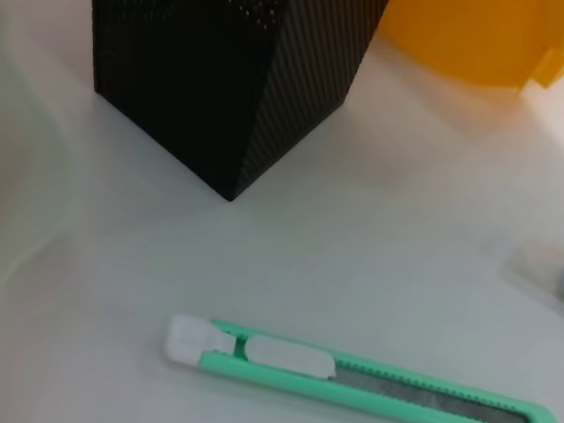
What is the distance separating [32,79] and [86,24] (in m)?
0.04

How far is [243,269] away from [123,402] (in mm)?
60

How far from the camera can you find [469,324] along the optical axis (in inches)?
10.00

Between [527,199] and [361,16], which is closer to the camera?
[361,16]

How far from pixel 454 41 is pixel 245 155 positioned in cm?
10.4

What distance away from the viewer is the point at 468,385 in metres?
0.24

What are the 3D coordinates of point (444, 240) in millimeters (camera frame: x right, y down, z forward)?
(59, 11, 270)

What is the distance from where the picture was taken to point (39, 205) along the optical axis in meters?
0.19

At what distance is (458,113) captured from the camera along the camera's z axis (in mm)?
306

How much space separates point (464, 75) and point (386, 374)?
130 millimetres

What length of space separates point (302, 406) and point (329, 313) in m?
0.03

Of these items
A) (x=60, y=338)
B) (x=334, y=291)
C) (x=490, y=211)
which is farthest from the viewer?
(x=490, y=211)

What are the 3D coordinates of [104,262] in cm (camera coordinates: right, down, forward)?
(-5.8, 1.7, 23.5)

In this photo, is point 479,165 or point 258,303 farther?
point 479,165

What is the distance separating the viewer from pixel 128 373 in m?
0.22

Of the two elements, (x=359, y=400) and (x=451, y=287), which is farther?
(x=451, y=287)

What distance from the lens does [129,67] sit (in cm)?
24.6

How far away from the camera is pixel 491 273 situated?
0.877 feet

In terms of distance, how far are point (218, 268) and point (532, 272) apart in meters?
0.12

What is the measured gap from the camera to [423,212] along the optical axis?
27.5cm

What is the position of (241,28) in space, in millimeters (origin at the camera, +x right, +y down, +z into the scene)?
(-11, -50, 200)

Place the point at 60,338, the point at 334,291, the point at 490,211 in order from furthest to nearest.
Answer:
the point at 490,211 > the point at 334,291 > the point at 60,338

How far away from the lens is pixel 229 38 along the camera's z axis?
8.08 inches
